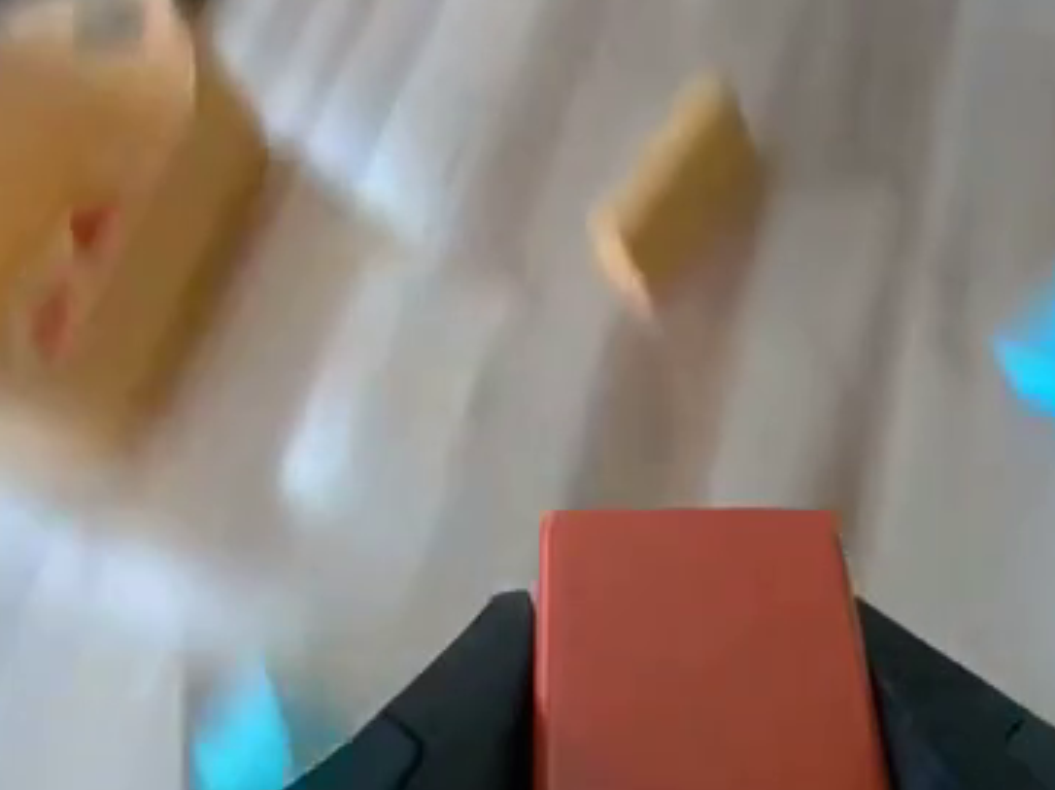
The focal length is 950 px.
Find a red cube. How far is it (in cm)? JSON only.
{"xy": [695, 692], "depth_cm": 8.5}
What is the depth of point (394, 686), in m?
0.270
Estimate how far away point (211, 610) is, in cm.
31.4
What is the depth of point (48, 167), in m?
0.449
